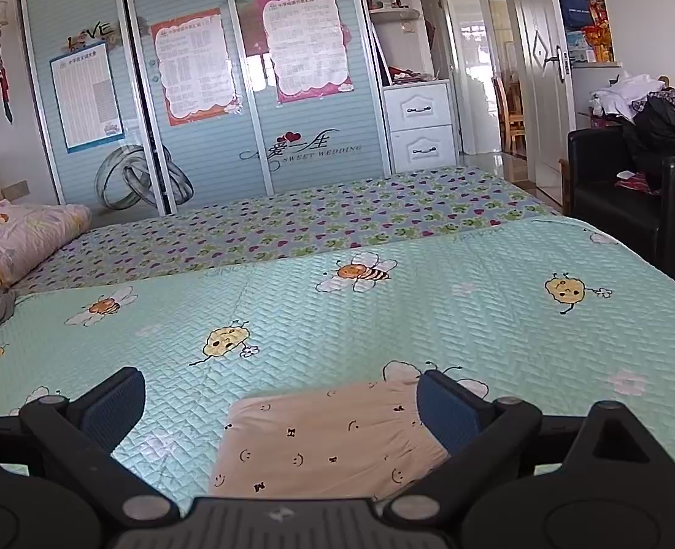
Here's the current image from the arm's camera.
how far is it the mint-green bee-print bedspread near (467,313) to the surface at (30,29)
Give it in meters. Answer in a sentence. Going straight from the mint-green bee-print bedspread near (467,313) to the surface at (30,29) covers 3.0 m.
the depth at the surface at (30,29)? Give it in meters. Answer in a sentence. In this image, the depth of the surface at (30,29) is roughly 2.1 m.
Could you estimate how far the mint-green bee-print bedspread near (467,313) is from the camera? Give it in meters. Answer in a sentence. The estimated depth of the mint-green bee-print bedspread near (467,313) from the camera is 0.7 m.
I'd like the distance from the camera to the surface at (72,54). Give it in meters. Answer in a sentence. The picture puts the surface at (72,54) at a depth of 2.2 m.
